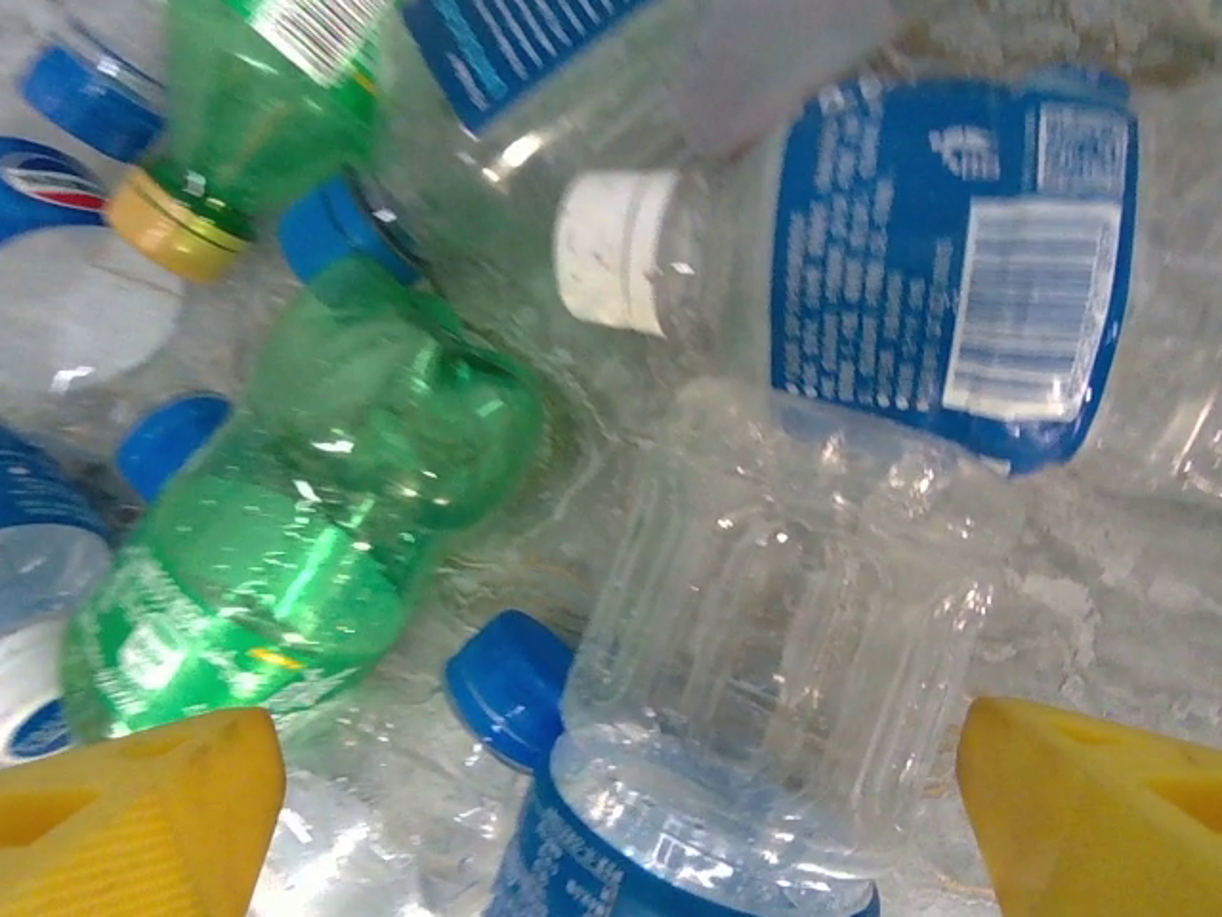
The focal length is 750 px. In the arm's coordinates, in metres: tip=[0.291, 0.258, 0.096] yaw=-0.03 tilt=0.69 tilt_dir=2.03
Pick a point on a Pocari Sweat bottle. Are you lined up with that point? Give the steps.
Pocari Sweat bottle: at (409, 778)
Where the gripper would land, going straight down: (746, 669)
Error right in the image ≈ -0.086 m
Error up in the image ≈ -0.029 m
Image right, in the arm's axes = (cos(yaw), sin(yaw)) = (cos(-0.03), sin(-0.03)) = (1.000, -0.030)
Image up, in the arm's axes = (-sin(yaw), cos(yaw)) = (0.030, 1.000)
Move = error right × image right + error up × image up = -0.086 × (1.000, -0.030) + (-0.029) × (0.030, 1.000) = (-0.087, -0.026) m
New position = tip + move = (0.291, 0.258) + (-0.087, -0.026) = (0.204, 0.232) m
Length of the move = √((-0.087)² + (-0.026)²) = 0.091 m
Lined up (within 0.02 m)? 0.091 ≥ 0.02, so no
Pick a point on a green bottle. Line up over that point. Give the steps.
Green bottle: at (264, 581)
Where the gripper would land, going straight down: (746, 669)
Error right in the image ≈ -0.081 m
Error up in the image ≈ 0.021 m
Image right, in the arm's axes = (cos(yaw), sin(yaw)) = (cos(-0.03), sin(-0.03)) = (1.000, -0.030)
Image up, in the arm's axes = (-sin(yaw), cos(yaw)) = (0.030, 1.000)
Move = error right × image right + error up × image up = -0.081 × (1.000, -0.030) + 0.021 × (0.030, 1.000) = (-0.080, 0.023) m
New position = tip + move = (0.291, 0.258) + (-0.080, 0.023) = (0.211, 0.281) m
Length of the move = √((-0.080)² + 0.023²) = 0.083 m
Lined up before the move (within 0.02 m)? 0.083 ≥ 0.02, so no
